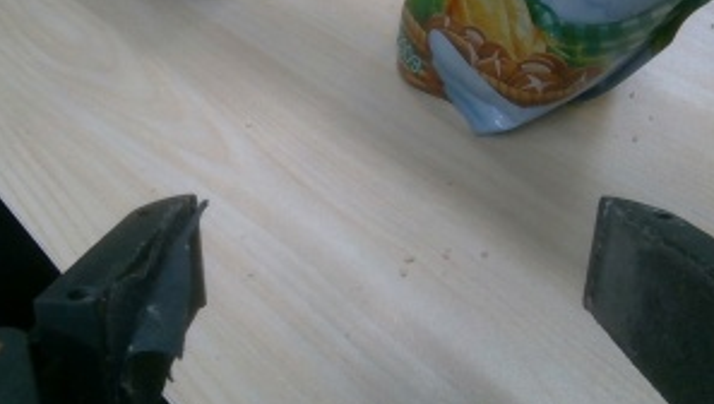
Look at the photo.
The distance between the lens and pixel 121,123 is 20 cm.
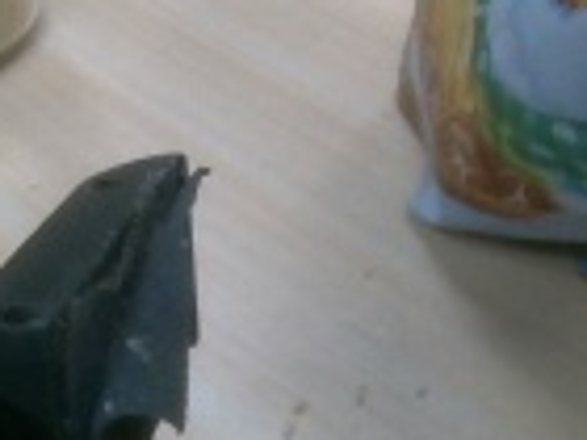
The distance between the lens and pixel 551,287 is 18 cm.
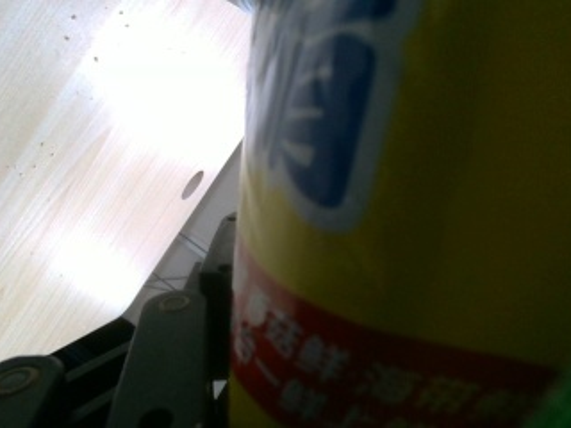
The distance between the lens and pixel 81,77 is 24 cm.
